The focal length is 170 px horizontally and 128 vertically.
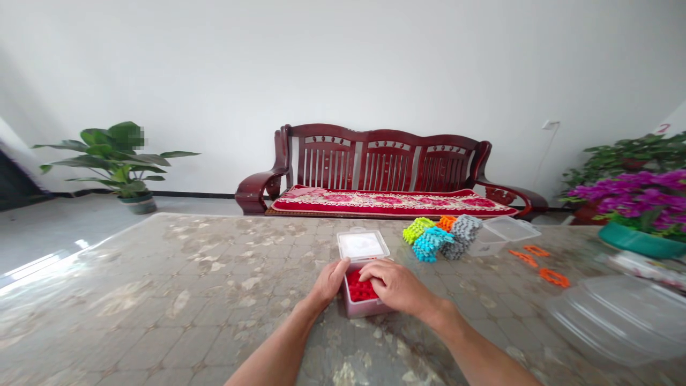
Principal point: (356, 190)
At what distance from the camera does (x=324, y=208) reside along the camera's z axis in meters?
0.977

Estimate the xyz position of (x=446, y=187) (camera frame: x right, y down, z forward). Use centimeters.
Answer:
(81.2, -3.9, 152.1)

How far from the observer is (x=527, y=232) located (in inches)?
20.89

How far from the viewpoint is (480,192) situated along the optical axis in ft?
4.671

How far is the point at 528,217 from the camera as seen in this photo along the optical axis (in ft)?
3.412

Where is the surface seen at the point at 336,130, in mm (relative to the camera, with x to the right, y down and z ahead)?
(-149, -601, 1265)

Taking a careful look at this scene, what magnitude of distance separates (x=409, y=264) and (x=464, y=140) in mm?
1483

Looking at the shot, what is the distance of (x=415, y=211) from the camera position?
1.035 metres

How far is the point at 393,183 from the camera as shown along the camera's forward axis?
4.726 ft

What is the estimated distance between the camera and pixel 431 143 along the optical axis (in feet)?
4.552

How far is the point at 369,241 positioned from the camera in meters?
0.448

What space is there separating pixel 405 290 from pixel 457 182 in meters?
1.550

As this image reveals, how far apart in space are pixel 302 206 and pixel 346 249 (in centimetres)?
63.9

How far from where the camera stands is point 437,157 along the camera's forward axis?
4.727 ft

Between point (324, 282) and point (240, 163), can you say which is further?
point (240, 163)

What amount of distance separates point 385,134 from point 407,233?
109.8 centimetres

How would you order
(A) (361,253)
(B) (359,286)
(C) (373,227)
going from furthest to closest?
(C) (373,227)
(A) (361,253)
(B) (359,286)

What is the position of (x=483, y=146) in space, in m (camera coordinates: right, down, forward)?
(1.060, -0.489, 1.404)

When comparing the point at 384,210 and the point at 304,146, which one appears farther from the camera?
the point at 304,146

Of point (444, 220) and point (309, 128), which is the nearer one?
point (444, 220)

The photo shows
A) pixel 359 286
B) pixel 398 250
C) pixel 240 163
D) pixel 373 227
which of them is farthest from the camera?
pixel 240 163

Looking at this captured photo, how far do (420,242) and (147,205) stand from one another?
2239mm

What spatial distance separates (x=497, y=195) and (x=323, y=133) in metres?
1.478
